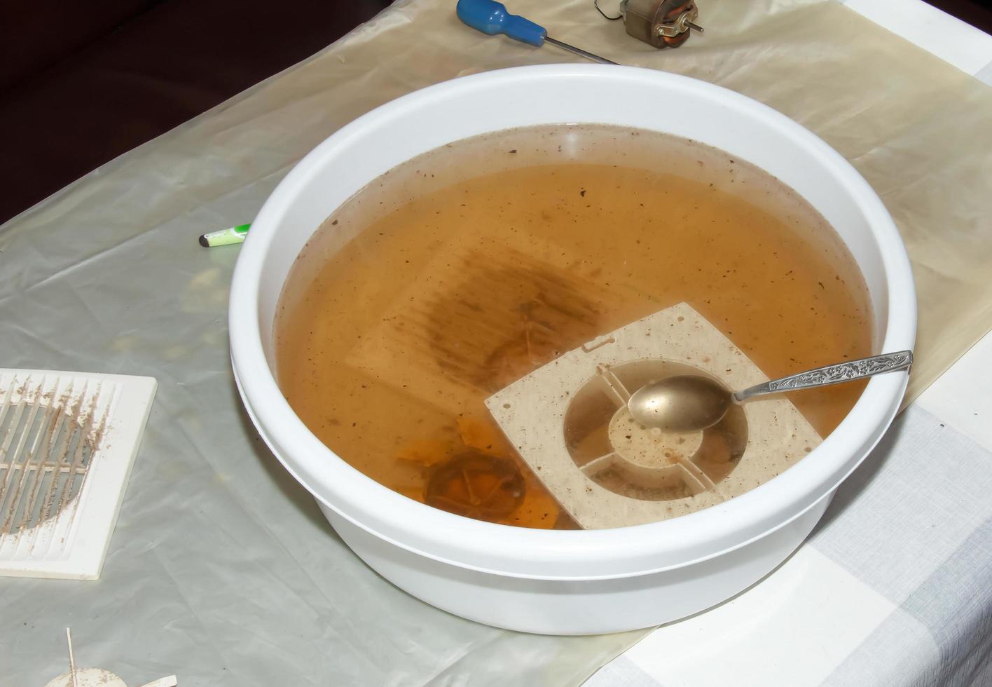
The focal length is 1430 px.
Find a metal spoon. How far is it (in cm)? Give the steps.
Location: (717, 400)
Edges: (631, 412), (911, 360)
Apparent span = √((911 − 631)² + (412 − 360)²) = 285 px
Physical span ≈ 14.5 cm
Distance from the camera = focal length × physical span ÷ apparent span = 1430 × 14.5 ÷ 285 = 72.8 cm
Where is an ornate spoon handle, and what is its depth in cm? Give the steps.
Location: (831, 374)
Edges: (734, 396), (911, 357)
Apparent span = √((911 − 734)² + (396 − 357)²) = 181 px
Physical span ≈ 8.4 cm
Distance from the camera = focal length × physical span ÷ apparent span = 1430 × 8.4 ÷ 181 = 66.4 cm
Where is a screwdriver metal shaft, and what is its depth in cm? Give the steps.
Location: (579, 52)
Edges: (545, 38), (615, 64)
Apparent span = √((615 − 545)² + (64 − 38)²) = 75 px
Physical span ≈ 5.2 cm
Distance from the camera = focal length × physical span ÷ apparent span = 1430 × 5.2 ÷ 75 = 99.1 cm
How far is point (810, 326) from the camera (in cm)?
75.8
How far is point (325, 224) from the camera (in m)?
0.786
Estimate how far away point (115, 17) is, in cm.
112.7
